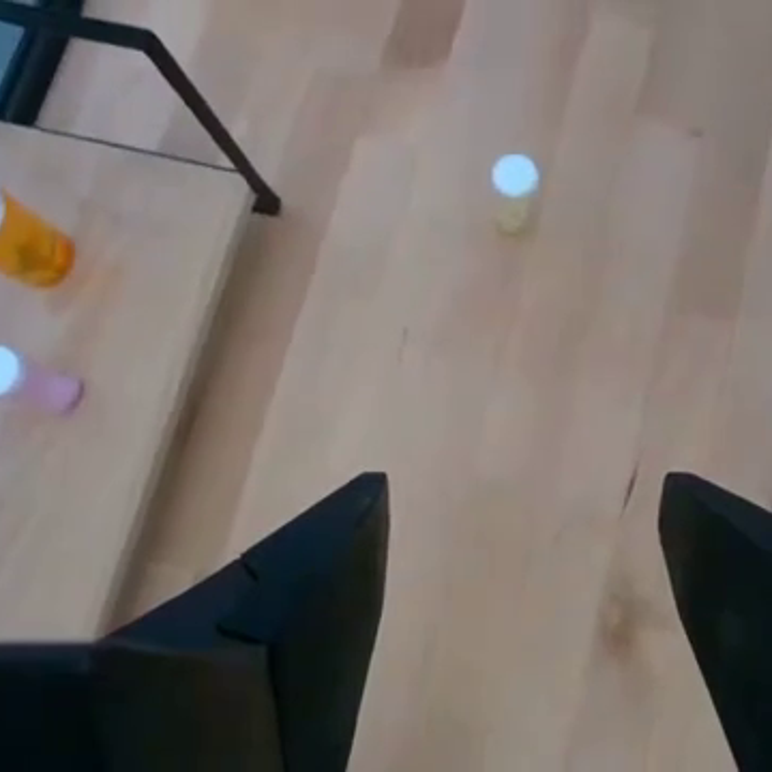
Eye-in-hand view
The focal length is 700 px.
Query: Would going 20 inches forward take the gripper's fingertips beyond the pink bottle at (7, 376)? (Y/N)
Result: Y
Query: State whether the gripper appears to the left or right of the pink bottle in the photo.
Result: right
